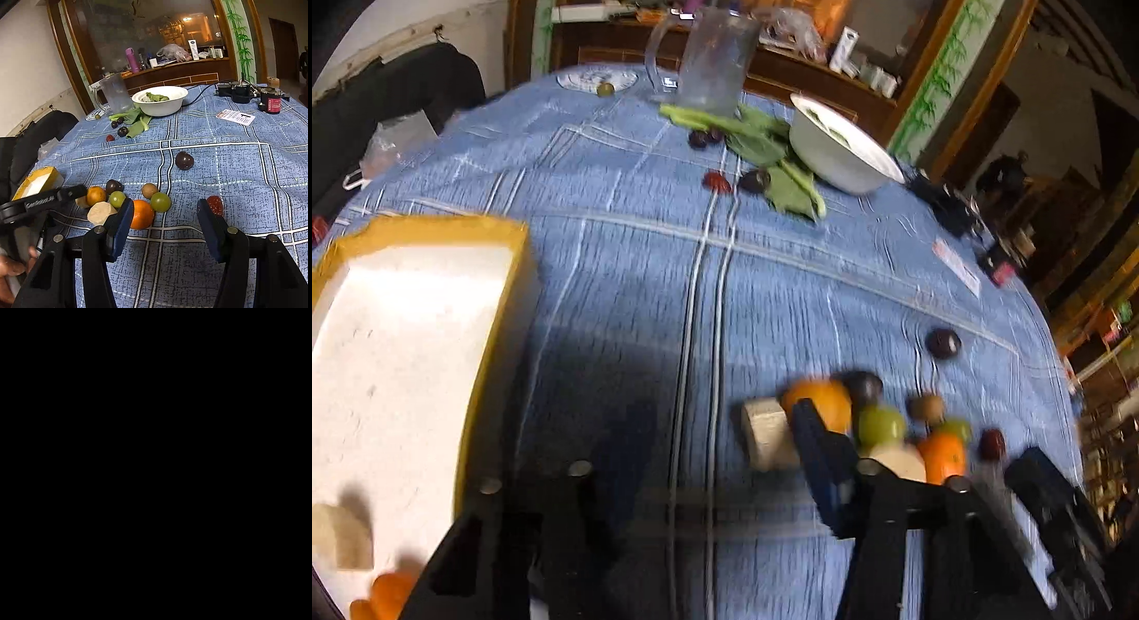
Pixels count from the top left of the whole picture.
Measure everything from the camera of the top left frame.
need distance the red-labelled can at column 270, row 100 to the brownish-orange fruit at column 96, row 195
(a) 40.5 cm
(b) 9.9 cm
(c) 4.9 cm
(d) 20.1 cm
a
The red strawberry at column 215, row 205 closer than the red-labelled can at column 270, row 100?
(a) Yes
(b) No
a
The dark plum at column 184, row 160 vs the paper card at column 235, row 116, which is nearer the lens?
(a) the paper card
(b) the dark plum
b
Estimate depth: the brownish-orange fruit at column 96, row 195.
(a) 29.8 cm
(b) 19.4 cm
b
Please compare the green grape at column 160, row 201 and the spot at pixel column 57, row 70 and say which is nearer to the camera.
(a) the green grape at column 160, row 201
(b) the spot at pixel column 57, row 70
a
